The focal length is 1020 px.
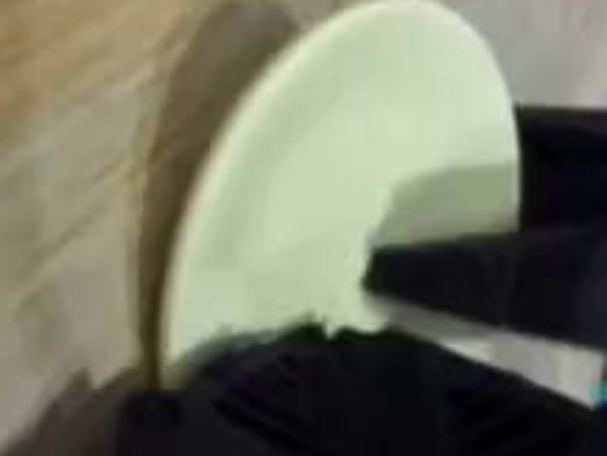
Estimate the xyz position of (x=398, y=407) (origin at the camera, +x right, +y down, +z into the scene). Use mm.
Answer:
(15, 29, 168)

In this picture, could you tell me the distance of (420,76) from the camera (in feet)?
0.70

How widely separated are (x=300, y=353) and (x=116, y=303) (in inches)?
1.29

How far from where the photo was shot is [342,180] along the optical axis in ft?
0.68

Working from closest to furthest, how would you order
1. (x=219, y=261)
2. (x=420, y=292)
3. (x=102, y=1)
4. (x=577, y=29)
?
(x=102, y=1), (x=219, y=261), (x=420, y=292), (x=577, y=29)

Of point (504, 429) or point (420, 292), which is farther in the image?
point (420, 292)

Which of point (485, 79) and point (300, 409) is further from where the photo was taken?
point (485, 79)

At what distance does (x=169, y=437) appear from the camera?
0.15 m

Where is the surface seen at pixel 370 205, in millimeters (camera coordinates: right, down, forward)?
(13, -4, 214)

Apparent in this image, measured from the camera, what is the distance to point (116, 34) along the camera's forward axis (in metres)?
0.16

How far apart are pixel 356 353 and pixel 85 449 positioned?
0.162 feet

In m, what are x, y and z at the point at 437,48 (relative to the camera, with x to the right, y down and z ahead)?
(0.025, -0.035, 0.213)

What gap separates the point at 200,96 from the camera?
0.19m

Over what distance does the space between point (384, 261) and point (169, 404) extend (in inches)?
2.74

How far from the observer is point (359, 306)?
217 millimetres

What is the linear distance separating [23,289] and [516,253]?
0.12 metres

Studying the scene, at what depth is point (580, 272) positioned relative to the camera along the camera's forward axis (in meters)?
0.22

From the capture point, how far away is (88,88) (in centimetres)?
15.6

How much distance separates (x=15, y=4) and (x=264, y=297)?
80 millimetres

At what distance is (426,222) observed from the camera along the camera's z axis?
0.734 ft

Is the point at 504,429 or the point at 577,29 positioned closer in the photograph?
the point at 504,429

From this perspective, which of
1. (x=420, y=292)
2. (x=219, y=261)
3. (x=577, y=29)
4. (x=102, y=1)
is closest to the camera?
(x=102, y=1)

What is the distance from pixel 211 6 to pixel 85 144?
0.172ft
